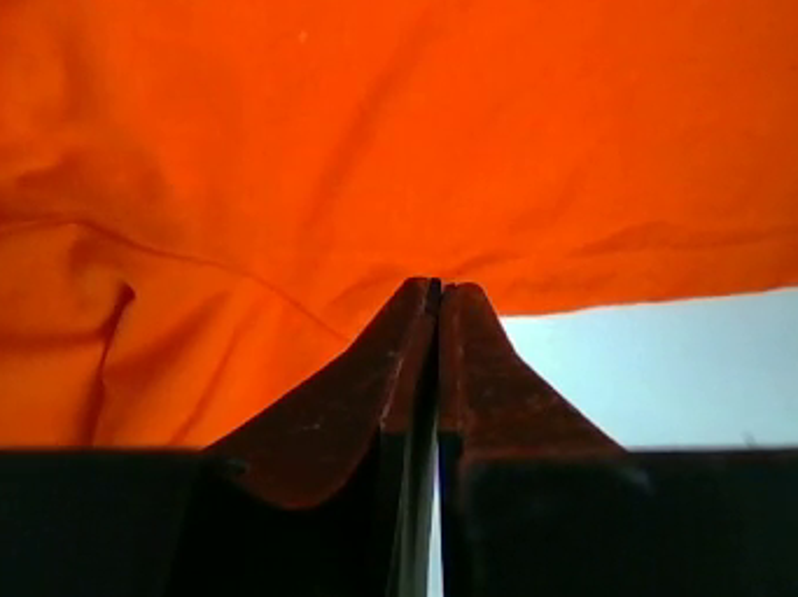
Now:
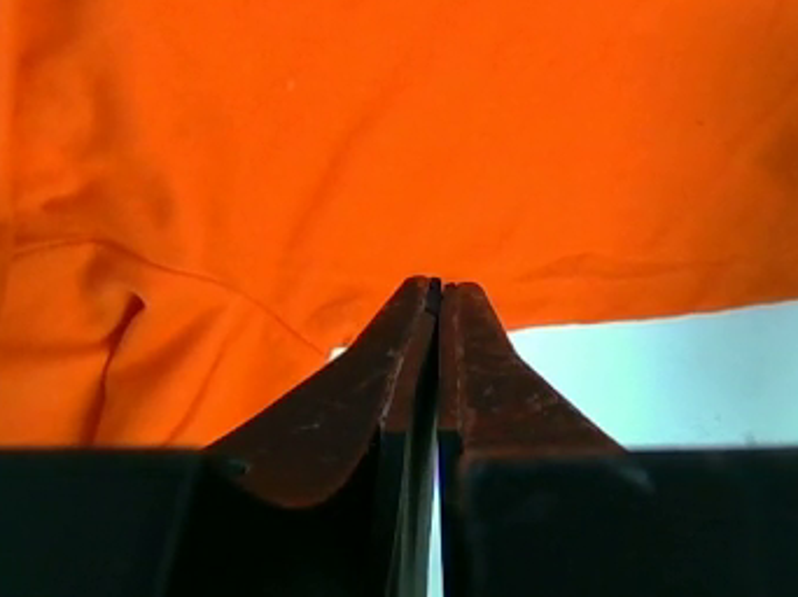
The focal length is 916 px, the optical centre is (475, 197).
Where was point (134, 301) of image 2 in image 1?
[124, 289]
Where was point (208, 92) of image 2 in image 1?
[200, 45]
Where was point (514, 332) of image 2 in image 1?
[575, 313]
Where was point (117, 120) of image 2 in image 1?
[94, 81]
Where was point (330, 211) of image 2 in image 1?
[353, 180]
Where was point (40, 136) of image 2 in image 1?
[6, 102]
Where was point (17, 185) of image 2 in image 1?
out of view
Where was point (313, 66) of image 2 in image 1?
[325, 12]
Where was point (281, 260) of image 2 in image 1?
[298, 237]
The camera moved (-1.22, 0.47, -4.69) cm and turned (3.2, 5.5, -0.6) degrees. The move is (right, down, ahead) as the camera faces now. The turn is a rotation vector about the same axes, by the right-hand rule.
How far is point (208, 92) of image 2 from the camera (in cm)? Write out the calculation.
Same point in image 1: (200, 45)
Lens distortion: small
Without the rotation = (200, 45) rotated by (-3.2, -5.5, 0.6) degrees = (105, 89)
Parallax in x = 105 - 208 = -103 px
Pixels from centre = 105 - 475 = -370 px
Depth = (focal length * move right - pixels from centre * move ahead) / parallax = (916 * (-1.22) - (-370) * (-4.69)) / (-103) = (-1117.52 - 1735.3) / (-103) = -2852.82 / (-103) = 27.7 cm
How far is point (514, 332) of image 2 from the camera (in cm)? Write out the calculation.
Same point in image 1: (575, 313)
Lens distortion: small
Without the rotation = (575, 313) rotated by (-3.2, -5.5, 0.6) degrees = (486, 365)
Parallax in y = 365 - 332 = 33 px
Pixels from centre = 365 - 197 = 168 px
Depth = (focal length * move down - pixels from centre * move ahead) / parallax = (916 * 0.47 - 168 * (-4.69)) / 33 = (430.52 - (-787.92)) / 33 = 1218.44 / 33 = 36.9 cm
